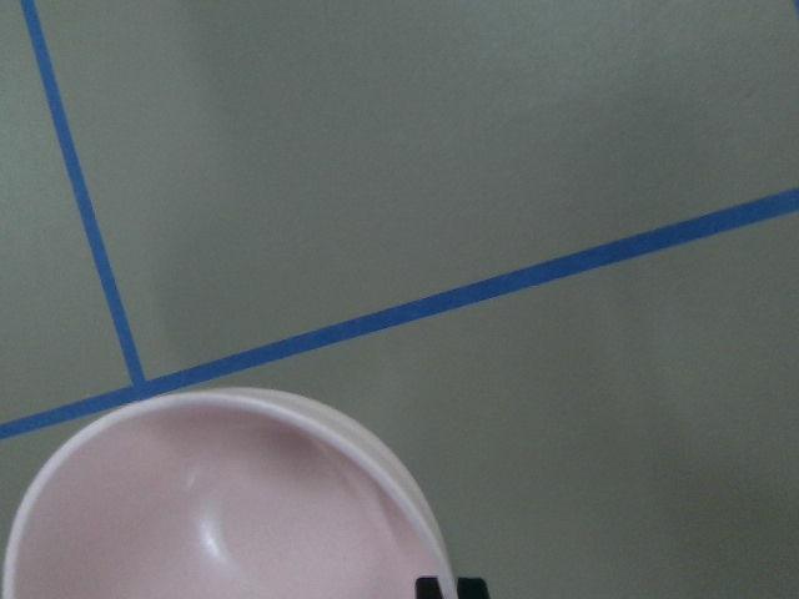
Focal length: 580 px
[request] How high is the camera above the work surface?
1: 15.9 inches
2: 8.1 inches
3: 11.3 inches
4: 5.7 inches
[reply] 3
